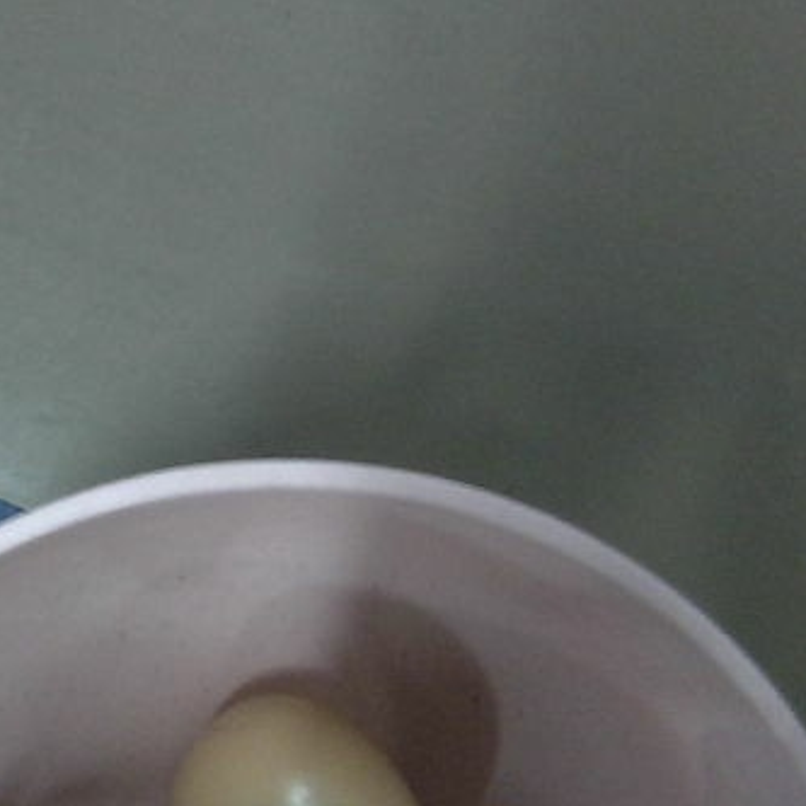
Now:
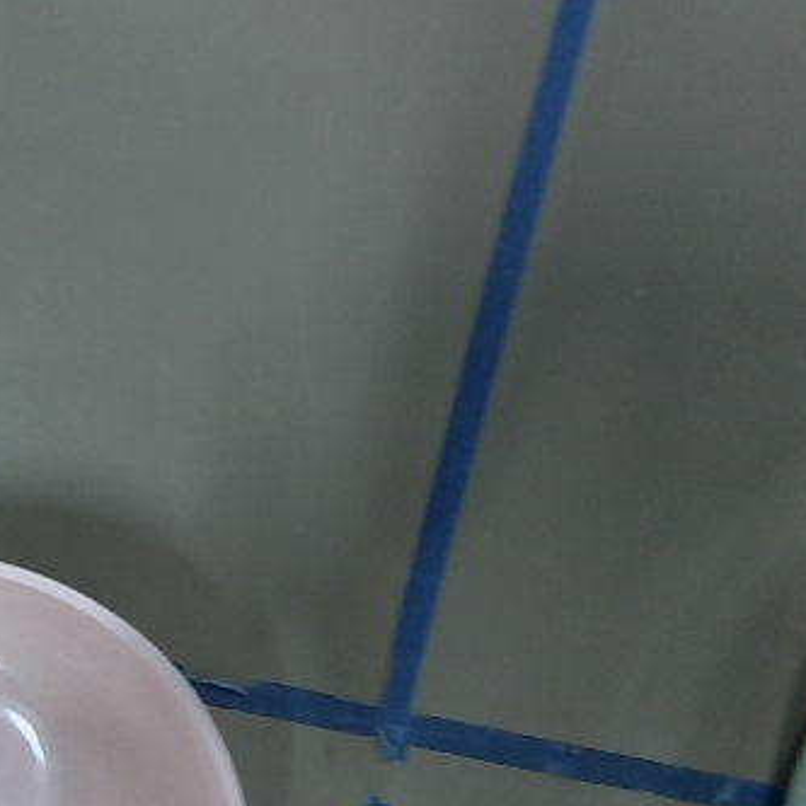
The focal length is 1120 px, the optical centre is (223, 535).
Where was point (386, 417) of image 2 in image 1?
out of view
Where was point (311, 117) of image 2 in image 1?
out of view
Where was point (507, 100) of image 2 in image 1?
out of view
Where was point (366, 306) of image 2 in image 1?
out of view
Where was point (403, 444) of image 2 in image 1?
out of view
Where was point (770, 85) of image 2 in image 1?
out of view
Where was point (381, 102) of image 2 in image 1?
out of view
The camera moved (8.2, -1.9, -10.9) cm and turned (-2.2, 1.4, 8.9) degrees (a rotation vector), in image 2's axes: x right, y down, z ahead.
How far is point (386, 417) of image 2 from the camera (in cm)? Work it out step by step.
Match in image 1: out of view, so can't triangulate
Depth by eye: about 32.3 cm
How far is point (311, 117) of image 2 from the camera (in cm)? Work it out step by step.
Match in image 1: out of view, so can't triangulate
Depth by eye: about 31.2 cm
